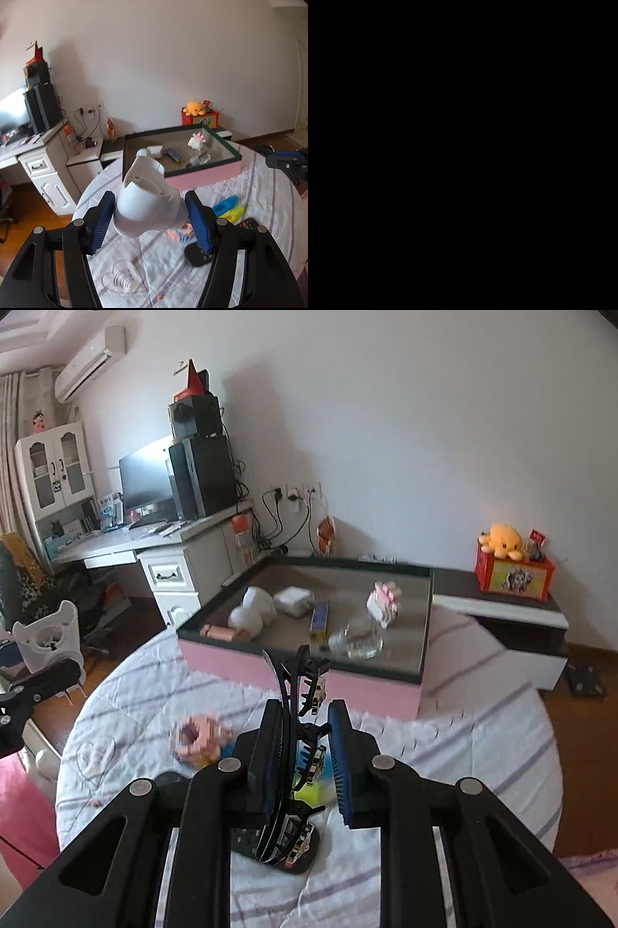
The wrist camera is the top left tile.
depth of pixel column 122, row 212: 8.8 centimetres
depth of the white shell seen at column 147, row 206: 8.2 centimetres
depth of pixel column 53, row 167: 82.3 centimetres
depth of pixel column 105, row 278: 15.3 centimetres
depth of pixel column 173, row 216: 9.2 centimetres
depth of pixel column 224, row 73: 126.9 centimetres
